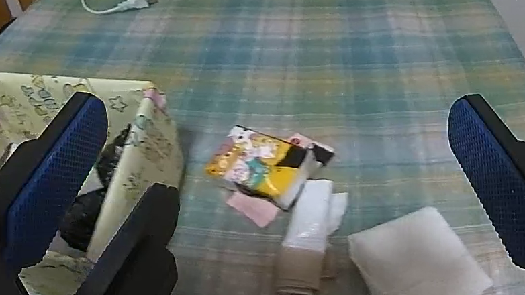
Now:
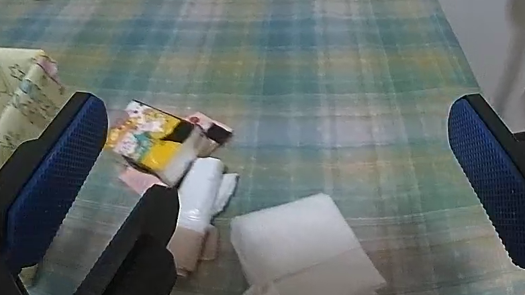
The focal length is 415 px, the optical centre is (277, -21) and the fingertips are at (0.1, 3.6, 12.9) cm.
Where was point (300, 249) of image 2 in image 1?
[419, 260]
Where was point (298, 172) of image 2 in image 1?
[400, 188]
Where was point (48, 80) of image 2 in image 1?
[158, 113]
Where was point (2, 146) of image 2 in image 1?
[126, 186]
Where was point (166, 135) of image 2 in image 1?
[279, 161]
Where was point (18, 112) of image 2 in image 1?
[137, 150]
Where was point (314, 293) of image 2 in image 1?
out of view
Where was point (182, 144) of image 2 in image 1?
[298, 169]
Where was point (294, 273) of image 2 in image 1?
[416, 282]
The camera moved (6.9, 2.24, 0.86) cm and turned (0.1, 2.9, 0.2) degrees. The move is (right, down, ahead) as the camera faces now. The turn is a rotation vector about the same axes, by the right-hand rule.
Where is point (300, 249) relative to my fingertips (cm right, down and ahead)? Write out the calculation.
Same point in image 1: (419, 260)
Lens distortion: too large to triangulate
Estimated depth ≈ 21.0 cm
Right of the camera ≈ 1.4 cm
Down from the camera ≈ 16.2 cm
From the fingertips = (right, down, depth) − fingertips = (1.4, 16.2, 21.0) − (0.1, 3.6, 12.9) = (1.3, 12.6, 8.1) cm
Between the fingers? no
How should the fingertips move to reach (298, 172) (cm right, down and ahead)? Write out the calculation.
Same point in image 1: (400, 188)
Lens distortion: too large to triangulate
Estimated depth ≈ 28.9 cm
Right of the camera ≈ 1.6 cm
Down from the camera ≈ 14.6 cm
From the fingertips = (right, down, depth) − fingertips = (1.6, 14.6, 28.9) − (0.1, 3.6, 12.9) = (1.5, 11.0, 16.0) cm
Between the fingers? no
